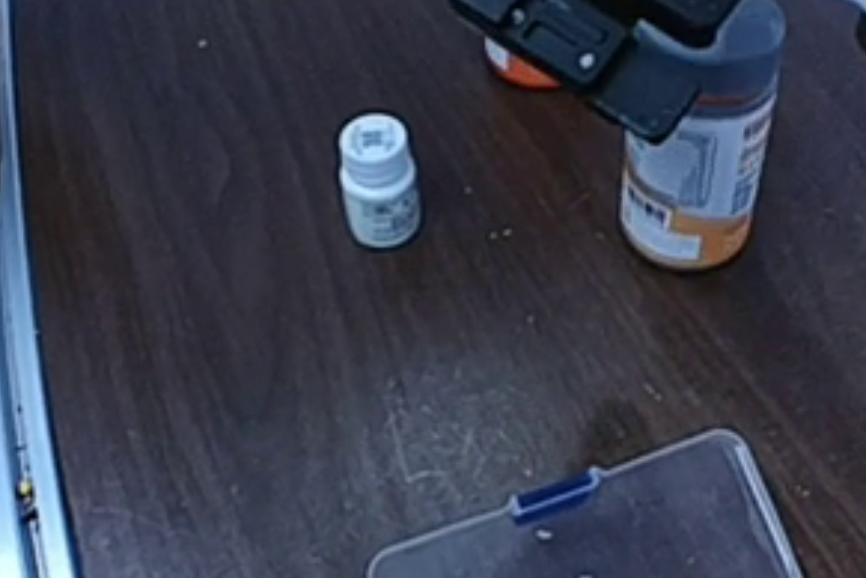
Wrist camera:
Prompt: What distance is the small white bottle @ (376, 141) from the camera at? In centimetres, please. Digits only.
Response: 37.5

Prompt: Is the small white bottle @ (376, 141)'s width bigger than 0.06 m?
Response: No.

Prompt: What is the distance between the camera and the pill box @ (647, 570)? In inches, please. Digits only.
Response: 12.8

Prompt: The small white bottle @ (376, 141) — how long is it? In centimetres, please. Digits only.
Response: 5.6

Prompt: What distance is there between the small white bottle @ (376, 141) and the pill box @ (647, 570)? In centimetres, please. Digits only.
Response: 18.4

